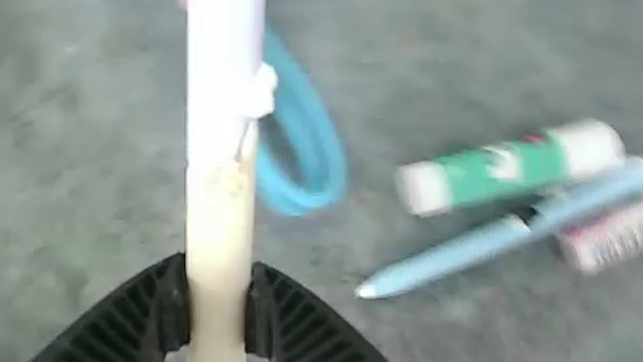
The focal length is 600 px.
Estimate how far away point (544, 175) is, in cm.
23.8
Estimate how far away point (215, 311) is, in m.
0.126
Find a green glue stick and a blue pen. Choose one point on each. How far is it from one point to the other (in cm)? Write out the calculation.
Green glue stick: pixel (576, 150), depth ~ 23.5 cm
Blue pen: pixel (588, 197), depth ~ 24.8 cm
Offset across the image ~ 2.2 cm
Depth offset = 24.8 - 23.5 = 1.3 cm
Total distance = sqrt(offset across the image**2 + depth offset**2) = sqrt(2.2**2 + 1.3**2) = 2.6 cm
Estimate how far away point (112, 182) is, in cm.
23.6
